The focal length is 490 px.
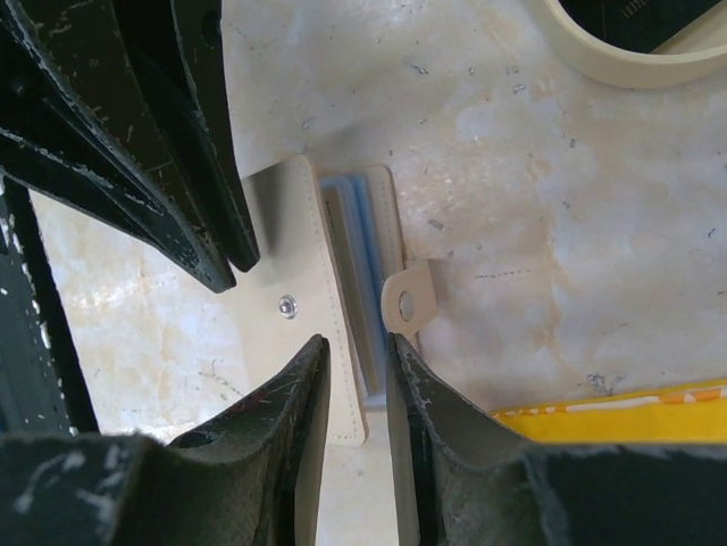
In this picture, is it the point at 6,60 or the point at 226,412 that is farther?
the point at 6,60

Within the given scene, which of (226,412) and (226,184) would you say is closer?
(226,412)

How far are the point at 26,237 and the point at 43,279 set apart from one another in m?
0.026

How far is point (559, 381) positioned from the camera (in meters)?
0.189

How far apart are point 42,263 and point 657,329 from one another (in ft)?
1.021

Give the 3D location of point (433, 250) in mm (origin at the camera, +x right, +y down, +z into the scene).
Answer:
(29, -9, 200)

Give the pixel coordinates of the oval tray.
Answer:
[638, 72]

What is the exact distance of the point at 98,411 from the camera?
0.920 ft

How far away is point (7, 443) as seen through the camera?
3.4 centimetres

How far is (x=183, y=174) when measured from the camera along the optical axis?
14.0 centimetres

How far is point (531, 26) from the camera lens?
0.177m

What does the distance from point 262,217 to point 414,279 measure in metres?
0.061

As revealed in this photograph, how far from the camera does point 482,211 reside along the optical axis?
191 mm

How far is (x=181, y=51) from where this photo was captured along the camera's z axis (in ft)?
0.409

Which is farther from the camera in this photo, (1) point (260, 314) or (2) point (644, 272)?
(1) point (260, 314)

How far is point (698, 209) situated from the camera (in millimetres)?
165

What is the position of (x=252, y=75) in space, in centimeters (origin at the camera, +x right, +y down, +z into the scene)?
(-4.9, -8.8, 22.0)

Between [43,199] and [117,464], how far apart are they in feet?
0.972
